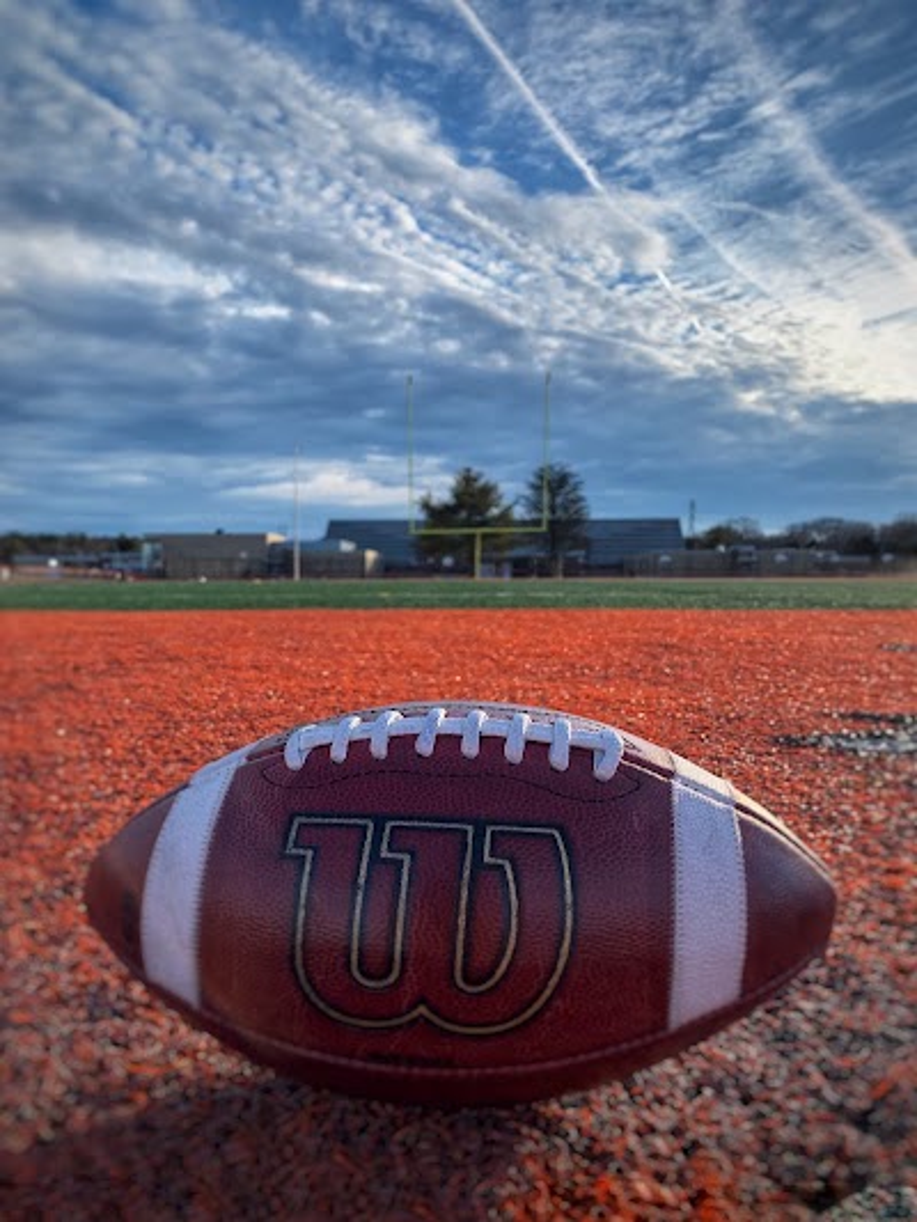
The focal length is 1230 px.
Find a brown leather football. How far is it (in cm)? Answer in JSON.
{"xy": [459, 902], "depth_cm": 42.1}
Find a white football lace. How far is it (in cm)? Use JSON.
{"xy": [464, 732], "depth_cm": 46.0}
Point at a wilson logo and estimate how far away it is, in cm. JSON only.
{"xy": [429, 920], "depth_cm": 42.2}
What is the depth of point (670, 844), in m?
0.442
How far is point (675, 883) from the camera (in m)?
0.435
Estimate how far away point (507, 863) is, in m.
0.427
